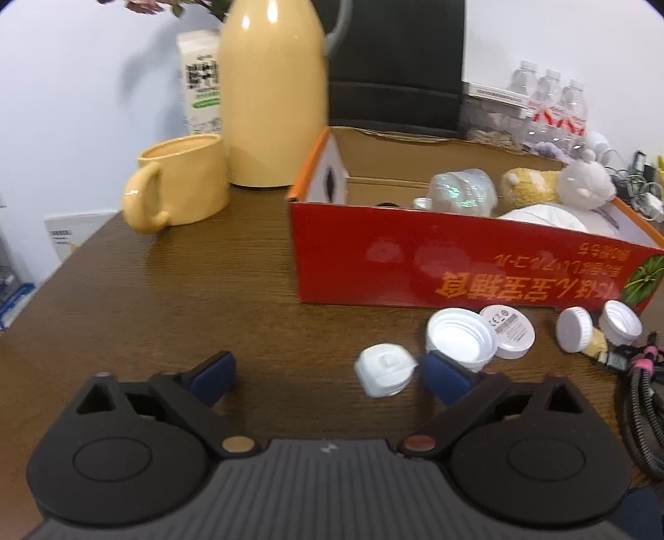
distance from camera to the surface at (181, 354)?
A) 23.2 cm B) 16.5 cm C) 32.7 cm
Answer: B)
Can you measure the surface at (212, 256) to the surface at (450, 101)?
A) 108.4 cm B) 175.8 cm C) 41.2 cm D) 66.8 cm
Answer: C)
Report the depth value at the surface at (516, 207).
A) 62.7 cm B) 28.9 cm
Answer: B)
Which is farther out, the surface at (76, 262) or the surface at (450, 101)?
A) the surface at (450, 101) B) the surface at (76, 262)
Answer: A)
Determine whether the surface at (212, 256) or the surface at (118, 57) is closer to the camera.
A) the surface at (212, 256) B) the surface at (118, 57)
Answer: A)
